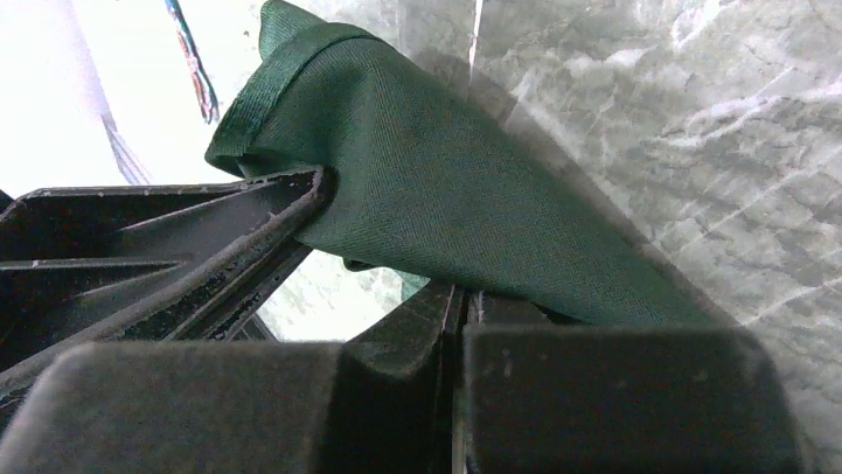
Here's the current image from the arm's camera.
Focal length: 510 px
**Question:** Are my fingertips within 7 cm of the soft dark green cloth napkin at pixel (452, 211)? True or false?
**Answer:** true

